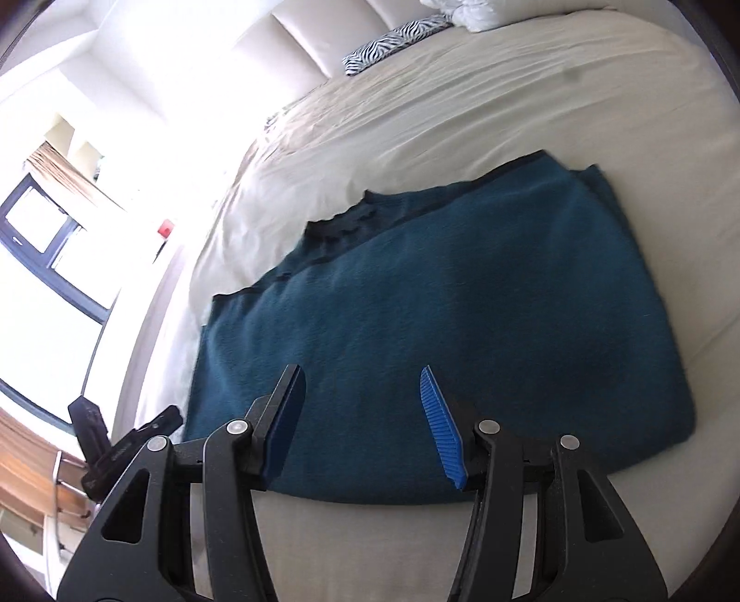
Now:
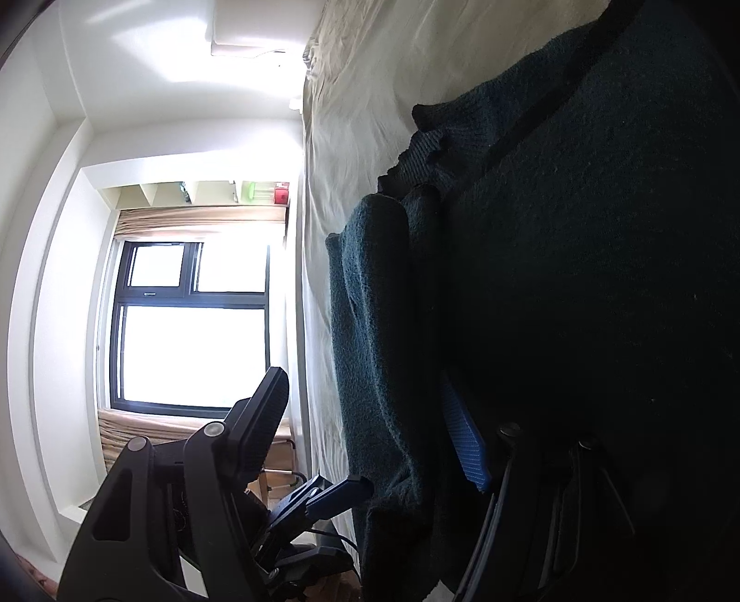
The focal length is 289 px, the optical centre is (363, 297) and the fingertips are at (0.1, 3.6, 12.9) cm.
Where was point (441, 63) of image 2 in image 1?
[390, 176]
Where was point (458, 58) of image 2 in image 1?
[401, 177]
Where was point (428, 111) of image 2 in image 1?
[372, 195]
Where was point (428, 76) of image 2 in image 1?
[378, 179]
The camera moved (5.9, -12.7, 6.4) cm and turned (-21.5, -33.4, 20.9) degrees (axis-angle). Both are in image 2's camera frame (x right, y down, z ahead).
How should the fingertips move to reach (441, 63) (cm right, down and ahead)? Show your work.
Match in image 1: (390, 176)
Lens distortion: too large to triangulate
Depth by eye: about 12.7 cm
Right of the camera: about 4.7 cm
Down from the camera: about -14.2 cm
From the fingertips = (right, down, depth) - fingertips = (4.7, -14.2, 12.7) - (0.1, 3.6, 12.9) = (4.6, -17.8, -0.2) cm
Between the fingers? no
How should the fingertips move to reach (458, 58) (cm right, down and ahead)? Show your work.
Match in image 1: (401, 177)
Lens distortion: too large to triangulate
Depth by eye: about 11.2 cm
Right of the camera: about 5.2 cm
Down from the camera: about -13.3 cm
From the fingertips = (right, down, depth) - fingertips = (5.2, -13.3, 11.2) - (0.1, 3.6, 12.9) = (5.1, -16.9, -1.7) cm
Between the fingers? no
